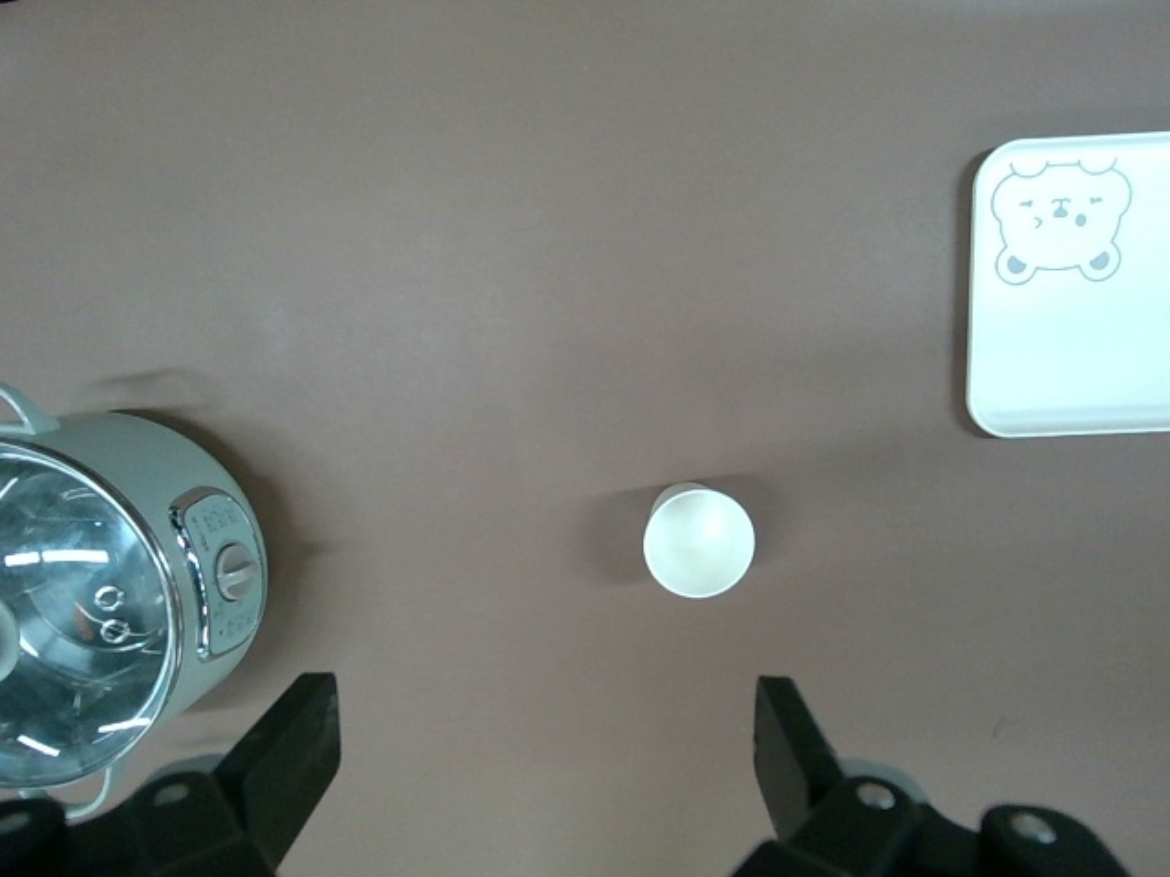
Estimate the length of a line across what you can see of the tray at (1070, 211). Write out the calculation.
Real size ~ 22.2 cm
Edge pixels: (1068, 137), (1068, 433)
Size in the image = 433 - 137 = 296 px
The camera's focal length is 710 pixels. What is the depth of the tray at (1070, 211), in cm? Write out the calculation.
Depth = focal length * real size / size in the image = 710 * 22.2 / 296 = 53.2 cm
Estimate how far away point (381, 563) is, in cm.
58.8
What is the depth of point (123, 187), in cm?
54.9
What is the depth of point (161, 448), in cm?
51.5
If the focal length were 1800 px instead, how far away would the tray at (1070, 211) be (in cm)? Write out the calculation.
Depth = focal length * real size / size in the image = 1800 * 22.2 / 296 = 135.0 cm
